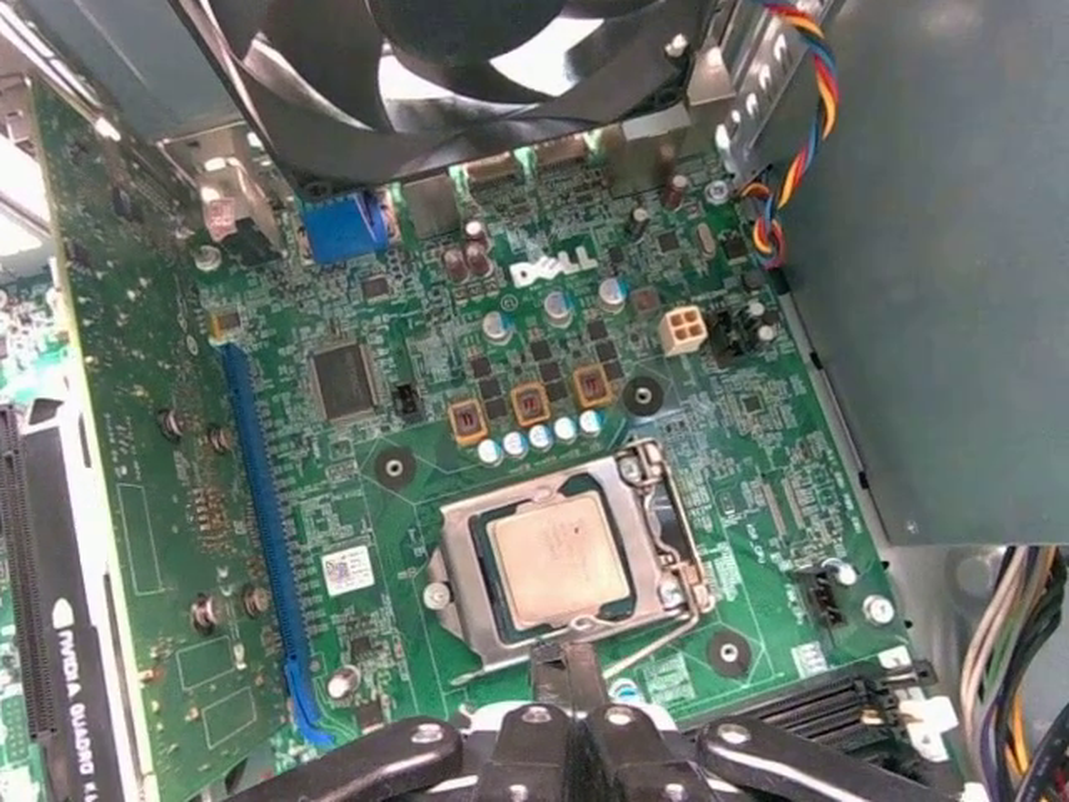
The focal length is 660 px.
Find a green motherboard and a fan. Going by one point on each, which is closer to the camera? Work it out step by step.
Green motherboard: pixel (388, 363), depth ≈ 19.5 cm
Fan: pixel (364, 92), depth ≈ 13.4 cm
Comparison: 13.4 < 19.5
Closer: fan
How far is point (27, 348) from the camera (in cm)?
19.5
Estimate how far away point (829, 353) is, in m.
0.198
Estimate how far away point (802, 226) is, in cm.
19.1
